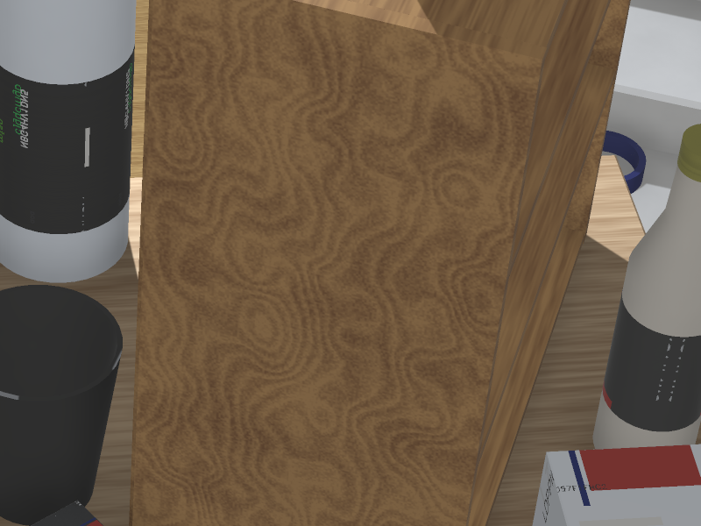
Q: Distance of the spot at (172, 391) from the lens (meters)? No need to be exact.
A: 1.4 metres
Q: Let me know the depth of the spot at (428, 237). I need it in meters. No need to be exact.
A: 1.2 metres
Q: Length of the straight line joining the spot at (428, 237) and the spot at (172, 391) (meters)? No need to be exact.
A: 0.2 metres
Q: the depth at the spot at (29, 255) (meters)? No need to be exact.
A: 1.6 metres
